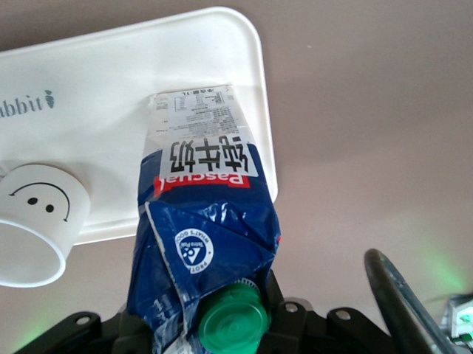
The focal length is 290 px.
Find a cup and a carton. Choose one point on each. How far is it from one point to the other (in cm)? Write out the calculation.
Cup: pixel (37, 221), depth: about 24.2 cm
Carton: pixel (203, 237), depth: about 11.4 cm
Difference in the image plane: about 15.8 cm
Depth difference = 24.2 - 11.4 = 12.8 cm
Total distance = sqrt(difference in the image plane^2 + depth difference^2) = sqrt(15.8^2 + 12.8^2) = 20.3 cm
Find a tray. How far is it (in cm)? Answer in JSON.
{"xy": [111, 95], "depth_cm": 25.8}
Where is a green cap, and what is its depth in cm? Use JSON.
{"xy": [232, 319], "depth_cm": 11.6}
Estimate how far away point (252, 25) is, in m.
0.231
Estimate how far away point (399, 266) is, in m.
0.453
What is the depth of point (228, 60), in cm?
24.5
